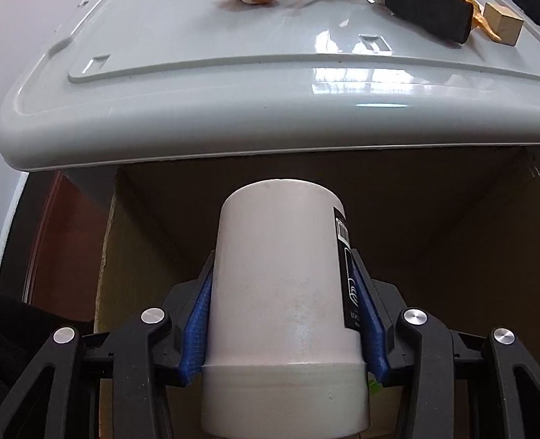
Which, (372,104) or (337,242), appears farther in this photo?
(372,104)

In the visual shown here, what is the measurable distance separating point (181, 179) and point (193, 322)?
0.536 ft

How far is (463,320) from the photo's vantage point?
0.336m

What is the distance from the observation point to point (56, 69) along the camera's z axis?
8.11 inches

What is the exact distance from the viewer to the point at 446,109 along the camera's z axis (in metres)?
0.162

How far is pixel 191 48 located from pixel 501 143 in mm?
242

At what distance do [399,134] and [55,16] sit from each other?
801 millimetres

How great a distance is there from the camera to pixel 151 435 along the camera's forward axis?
1.74 inches

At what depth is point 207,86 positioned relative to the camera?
17.9 cm

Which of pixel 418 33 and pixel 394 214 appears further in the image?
pixel 394 214

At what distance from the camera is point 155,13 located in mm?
241

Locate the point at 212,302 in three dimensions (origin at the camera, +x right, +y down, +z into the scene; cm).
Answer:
(-1.7, 2.5, 8.9)

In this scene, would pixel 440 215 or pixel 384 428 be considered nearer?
pixel 440 215

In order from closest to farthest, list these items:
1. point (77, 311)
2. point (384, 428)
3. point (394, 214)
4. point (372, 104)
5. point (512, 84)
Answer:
point (372, 104) → point (512, 84) → point (394, 214) → point (384, 428) → point (77, 311)

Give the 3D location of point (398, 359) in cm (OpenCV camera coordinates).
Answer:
(3.1, 3.5, 6.6)

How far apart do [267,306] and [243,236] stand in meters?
0.023

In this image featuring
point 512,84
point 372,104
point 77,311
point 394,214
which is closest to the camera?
point 372,104

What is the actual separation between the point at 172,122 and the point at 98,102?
2.41 inches

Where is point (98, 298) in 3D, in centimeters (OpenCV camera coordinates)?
(-10.5, 5.0, 16.6)

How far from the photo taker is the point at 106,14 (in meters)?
0.253

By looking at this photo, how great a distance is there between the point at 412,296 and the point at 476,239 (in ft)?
0.556

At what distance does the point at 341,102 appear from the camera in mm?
163

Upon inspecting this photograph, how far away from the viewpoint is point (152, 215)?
272mm
